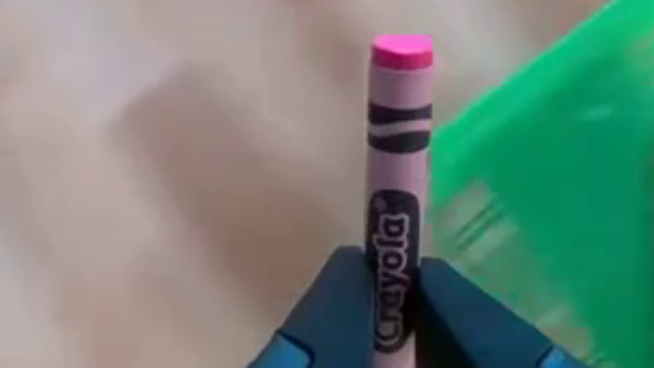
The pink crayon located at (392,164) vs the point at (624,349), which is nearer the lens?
The pink crayon located at (392,164) is the nearer one.
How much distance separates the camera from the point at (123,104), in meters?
The point at (123,104) sits about 0.245 m away.
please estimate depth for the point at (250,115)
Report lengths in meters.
The depth is 0.246 m.
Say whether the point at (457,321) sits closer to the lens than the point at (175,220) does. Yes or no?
yes
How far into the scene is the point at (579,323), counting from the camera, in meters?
It's about 0.246 m away.
